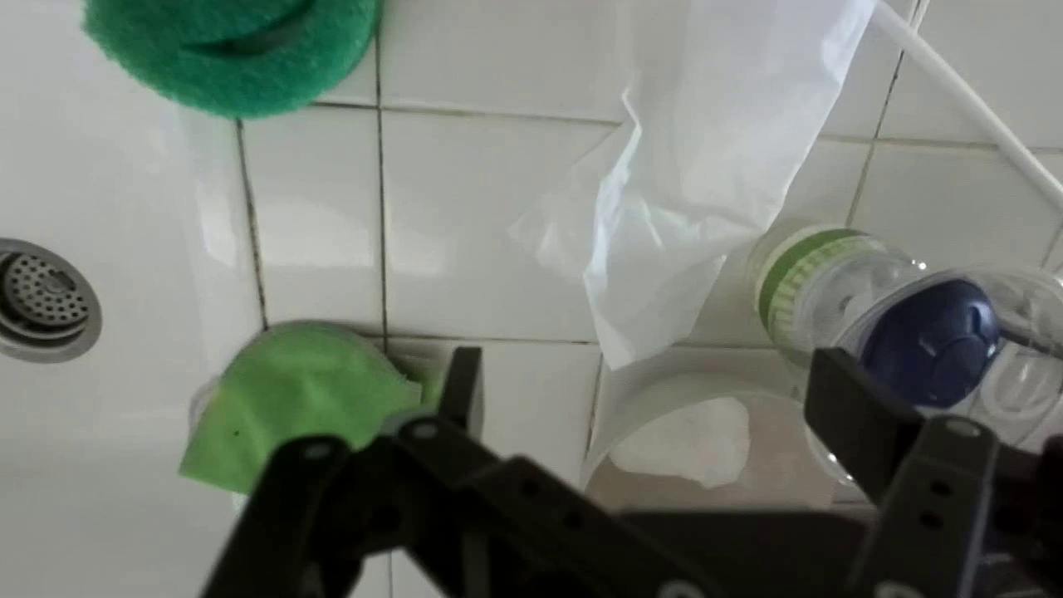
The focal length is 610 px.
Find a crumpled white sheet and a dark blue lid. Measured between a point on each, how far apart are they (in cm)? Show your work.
Crumpled white sheet: pixel (707, 142), depth ≈ 25.8 cm
Dark blue lid: pixel (929, 340), depth ≈ 21.2 cm
Difference across the image ≈ 10.3 cm
Depth difference = 25.8 − 21.2 = 4.6 cm
Total distance = √(difference across the image² + depth difference²) = √(10.3² + 4.6²) = 11.3 cm
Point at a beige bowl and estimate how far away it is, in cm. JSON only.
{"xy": [788, 453], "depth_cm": 30.8}
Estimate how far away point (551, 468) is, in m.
0.353
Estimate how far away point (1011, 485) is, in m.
0.110
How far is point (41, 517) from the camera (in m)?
0.496
